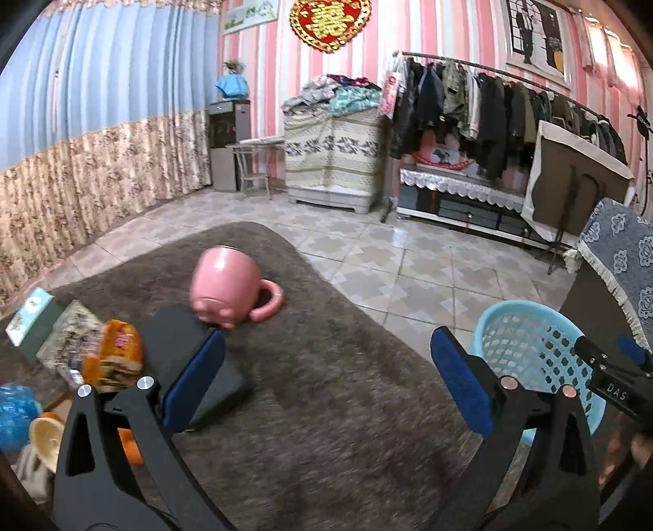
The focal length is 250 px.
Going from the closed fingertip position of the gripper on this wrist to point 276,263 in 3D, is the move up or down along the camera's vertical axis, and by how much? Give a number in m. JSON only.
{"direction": "up", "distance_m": 0.029}

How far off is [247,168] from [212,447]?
2692 millimetres

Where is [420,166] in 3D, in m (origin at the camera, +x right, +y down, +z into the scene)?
(0.767, -0.764, 1.869)

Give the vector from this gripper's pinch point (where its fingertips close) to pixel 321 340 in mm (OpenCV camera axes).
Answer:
(-5, 48, 120)

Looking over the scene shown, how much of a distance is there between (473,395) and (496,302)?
129.8 centimetres

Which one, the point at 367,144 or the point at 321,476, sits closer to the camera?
the point at 321,476

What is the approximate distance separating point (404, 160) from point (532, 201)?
1088mm

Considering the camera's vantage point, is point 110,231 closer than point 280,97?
Yes

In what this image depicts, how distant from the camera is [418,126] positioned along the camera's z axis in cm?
155.9

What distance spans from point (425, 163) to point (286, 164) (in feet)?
3.924

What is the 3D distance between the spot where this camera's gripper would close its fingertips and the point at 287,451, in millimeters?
117

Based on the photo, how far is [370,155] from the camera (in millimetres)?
1750

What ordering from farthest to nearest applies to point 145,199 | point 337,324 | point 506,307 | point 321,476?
point 145,199, point 506,307, point 337,324, point 321,476

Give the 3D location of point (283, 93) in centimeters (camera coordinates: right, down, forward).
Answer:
(-43.3, -169.6, 214.7)

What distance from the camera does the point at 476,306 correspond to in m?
1.045

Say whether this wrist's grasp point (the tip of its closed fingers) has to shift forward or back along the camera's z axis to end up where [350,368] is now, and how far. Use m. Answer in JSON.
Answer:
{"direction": "forward", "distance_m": 0.092}

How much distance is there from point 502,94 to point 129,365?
6.877 ft

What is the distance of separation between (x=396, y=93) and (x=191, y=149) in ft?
7.041

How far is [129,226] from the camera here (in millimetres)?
1802

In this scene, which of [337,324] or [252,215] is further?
[252,215]

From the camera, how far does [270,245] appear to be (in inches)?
16.30

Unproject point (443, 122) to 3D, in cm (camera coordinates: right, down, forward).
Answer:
(83.3, -97.8, 146.5)

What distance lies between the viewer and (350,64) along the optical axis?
1789 mm

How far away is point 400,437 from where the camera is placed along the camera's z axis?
0.156m

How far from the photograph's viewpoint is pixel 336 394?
199 mm

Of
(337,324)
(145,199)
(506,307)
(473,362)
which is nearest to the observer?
(473,362)

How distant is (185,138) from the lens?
85.40 inches
